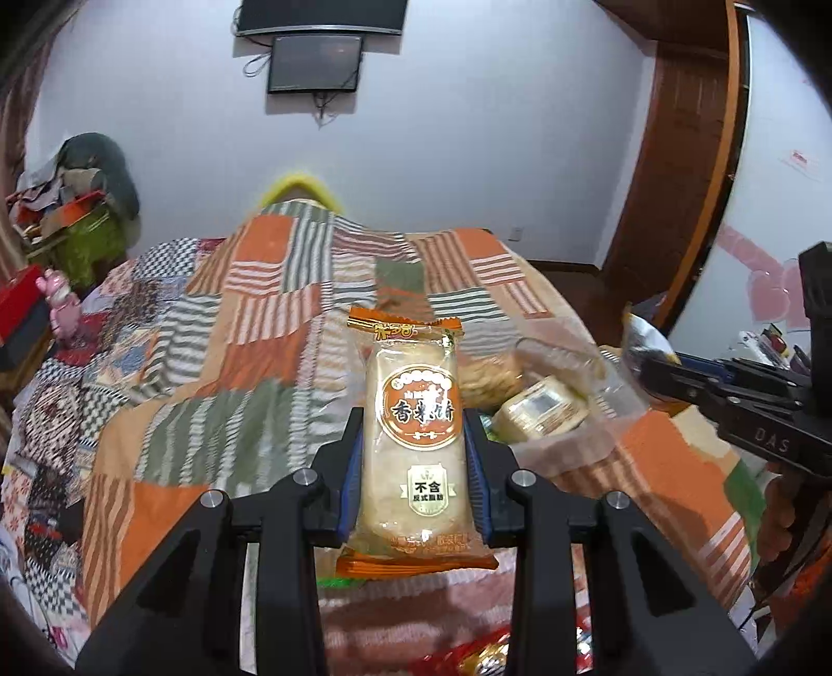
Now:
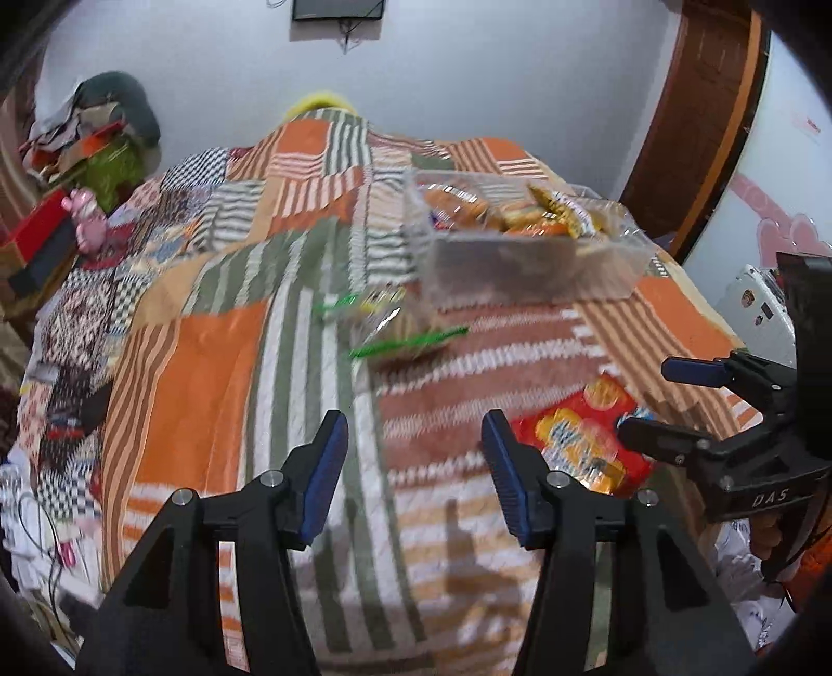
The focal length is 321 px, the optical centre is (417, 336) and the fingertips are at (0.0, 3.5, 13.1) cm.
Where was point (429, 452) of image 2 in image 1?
[363, 665]
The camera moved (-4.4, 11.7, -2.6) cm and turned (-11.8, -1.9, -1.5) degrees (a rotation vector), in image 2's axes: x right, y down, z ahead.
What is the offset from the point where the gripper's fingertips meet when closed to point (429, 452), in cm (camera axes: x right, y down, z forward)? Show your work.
Match in image 1: (363, 665)
Lens distortion: too large to triangulate
Depth: about 19.8 cm
Right of the camera: about 0.7 cm
Down from the camera: about 7.5 cm
From the fingertips = (right, down, depth) - fingertips = (0.7, 7.5, 19.8) - (0.0, 3.5, 13.1) = (0.7, 4.0, 6.7) cm
Would the fingertips close on that exact spot? no
